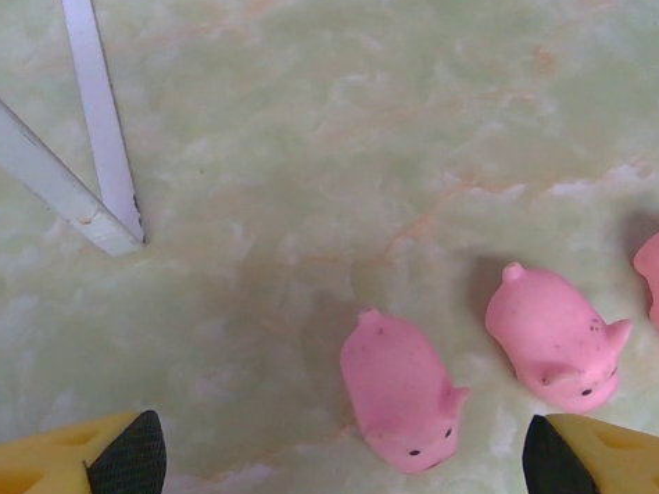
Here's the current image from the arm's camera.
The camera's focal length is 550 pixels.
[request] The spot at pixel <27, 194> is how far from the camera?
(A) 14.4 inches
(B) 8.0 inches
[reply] B
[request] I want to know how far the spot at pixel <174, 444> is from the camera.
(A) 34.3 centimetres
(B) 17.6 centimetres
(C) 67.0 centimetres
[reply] B
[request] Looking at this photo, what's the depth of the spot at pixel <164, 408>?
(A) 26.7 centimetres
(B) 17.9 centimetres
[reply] B
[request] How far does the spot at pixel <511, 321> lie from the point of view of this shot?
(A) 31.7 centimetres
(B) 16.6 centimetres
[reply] B
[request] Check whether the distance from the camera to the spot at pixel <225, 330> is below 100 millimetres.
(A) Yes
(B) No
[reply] B
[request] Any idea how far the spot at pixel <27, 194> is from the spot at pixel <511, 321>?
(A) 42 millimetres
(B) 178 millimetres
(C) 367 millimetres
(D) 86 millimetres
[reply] B
